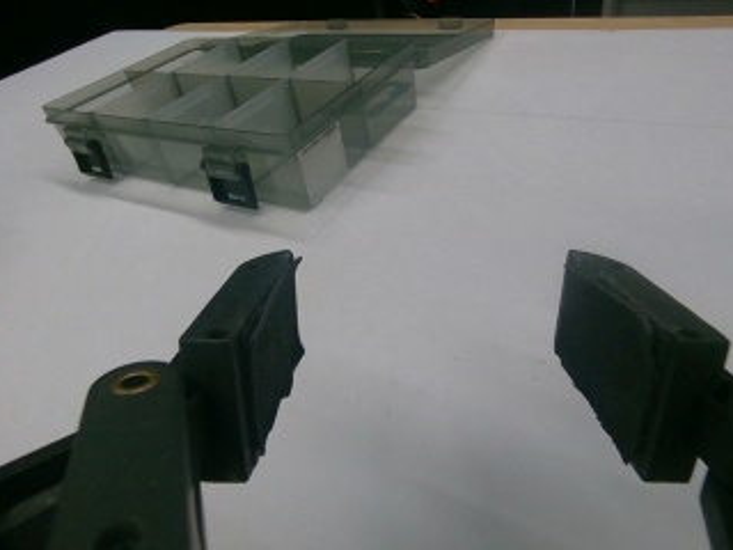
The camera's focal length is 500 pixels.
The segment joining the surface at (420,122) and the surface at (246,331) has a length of 0.26 m.
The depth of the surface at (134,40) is 0.59 m.
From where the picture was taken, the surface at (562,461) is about 0.13 m away.
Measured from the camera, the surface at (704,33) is 0.34 m away.
